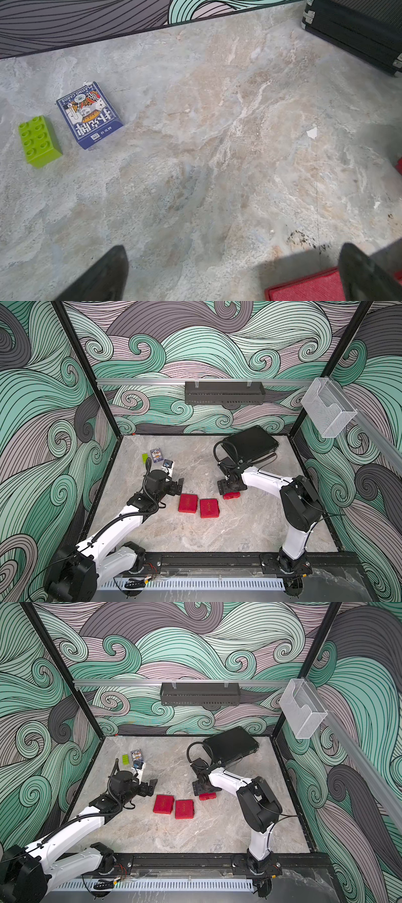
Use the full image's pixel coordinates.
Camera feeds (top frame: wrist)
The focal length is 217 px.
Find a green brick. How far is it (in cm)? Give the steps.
Pixel: (38, 142)
Edges: (31, 119), (46, 164)
Size in pixels = sqrt((46 - 31)^2 + (164 - 119)^2) = 47 px
Real size: about 6.8 cm
Depth = focal length * real size / size in pixels = 217 * 6.8 / 47 = 31.4 cm
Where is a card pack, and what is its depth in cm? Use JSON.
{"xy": [89, 115], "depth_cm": 30.9}
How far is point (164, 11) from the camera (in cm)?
46.0
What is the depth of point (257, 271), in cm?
22.7
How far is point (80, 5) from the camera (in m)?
0.401
